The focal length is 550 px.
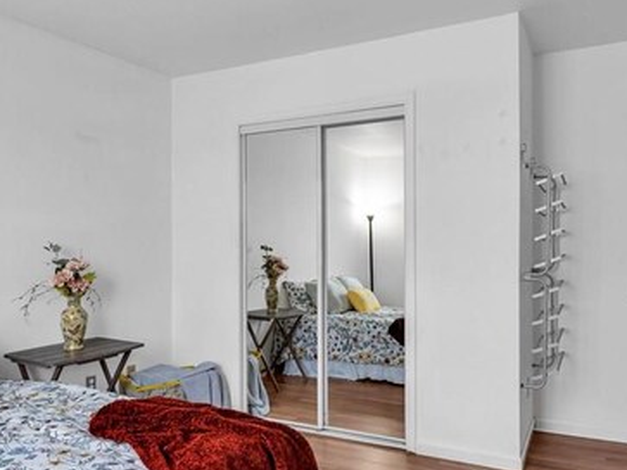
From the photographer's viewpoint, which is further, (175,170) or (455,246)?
(175,170)

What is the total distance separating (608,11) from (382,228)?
1.83m

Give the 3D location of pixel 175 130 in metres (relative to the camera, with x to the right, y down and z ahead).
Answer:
(-1.09, -0.83, 4.40)

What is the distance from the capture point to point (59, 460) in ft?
6.00

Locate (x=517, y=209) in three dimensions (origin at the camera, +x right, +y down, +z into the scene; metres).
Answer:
(1.16, -0.14, 3.07)

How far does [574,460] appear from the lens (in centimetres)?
318

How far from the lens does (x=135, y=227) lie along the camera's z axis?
13.4 feet

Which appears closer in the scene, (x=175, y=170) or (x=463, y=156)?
(x=463, y=156)

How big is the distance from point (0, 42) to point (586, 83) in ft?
12.0

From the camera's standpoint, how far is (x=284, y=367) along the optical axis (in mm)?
4108

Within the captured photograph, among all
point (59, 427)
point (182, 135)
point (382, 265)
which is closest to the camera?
point (59, 427)

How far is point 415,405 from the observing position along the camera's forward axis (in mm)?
3381

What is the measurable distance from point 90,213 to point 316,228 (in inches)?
60.5

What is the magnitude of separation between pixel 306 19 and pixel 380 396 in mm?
2483

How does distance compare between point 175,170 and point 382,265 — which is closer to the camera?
point 382,265

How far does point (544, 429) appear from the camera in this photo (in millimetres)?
3702

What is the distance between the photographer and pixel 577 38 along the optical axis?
3474mm

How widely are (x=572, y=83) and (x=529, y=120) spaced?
1.79 ft

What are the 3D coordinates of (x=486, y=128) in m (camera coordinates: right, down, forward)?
(1.02, -0.62, 3.18)

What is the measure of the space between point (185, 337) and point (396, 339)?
1707mm

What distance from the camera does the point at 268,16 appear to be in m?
3.18

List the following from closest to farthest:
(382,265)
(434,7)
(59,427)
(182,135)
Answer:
1. (59,427)
2. (434,7)
3. (382,265)
4. (182,135)

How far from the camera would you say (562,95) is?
12.2 ft
